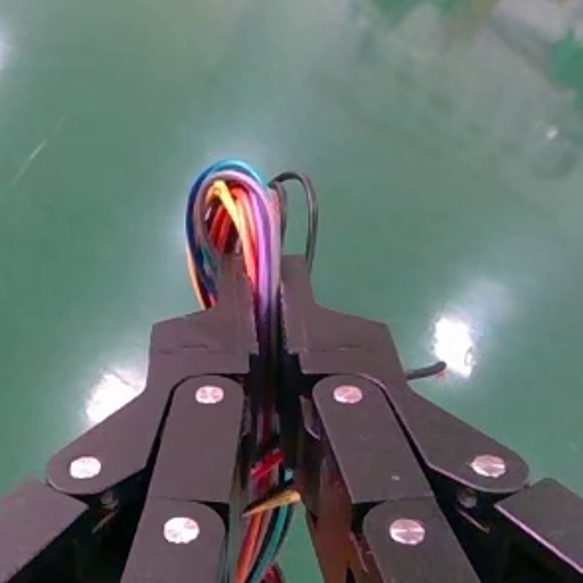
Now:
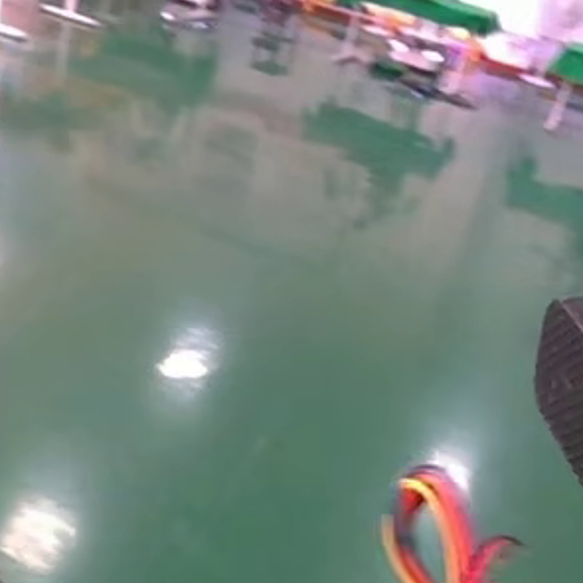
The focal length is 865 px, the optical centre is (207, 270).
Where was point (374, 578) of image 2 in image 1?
[139, 297]
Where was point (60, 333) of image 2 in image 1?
out of view
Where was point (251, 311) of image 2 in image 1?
[39, 12]
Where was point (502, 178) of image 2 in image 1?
out of view
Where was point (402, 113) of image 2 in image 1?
out of view
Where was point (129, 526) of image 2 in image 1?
out of view
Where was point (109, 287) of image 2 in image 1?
out of view
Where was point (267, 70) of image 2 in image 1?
out of view
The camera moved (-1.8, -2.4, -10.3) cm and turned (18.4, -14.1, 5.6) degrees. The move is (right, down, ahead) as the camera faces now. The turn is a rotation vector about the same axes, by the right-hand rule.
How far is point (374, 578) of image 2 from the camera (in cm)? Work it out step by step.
Same point in image 1: (139, 297)
Lens distortion: small
With the camera's turn undone = (139, 297) rotated by (-18.4, 14.1, -5.6) degrees = (375, 587)
Parallax in y = 587 - 578 = 9 px, too small to triangulate
Depth by eye ≈ 172.5 cm
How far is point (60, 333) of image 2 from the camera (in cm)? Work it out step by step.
Same point in image 1: out of view, so can't triangulate
Depth by eye ≈ 227.7 cm
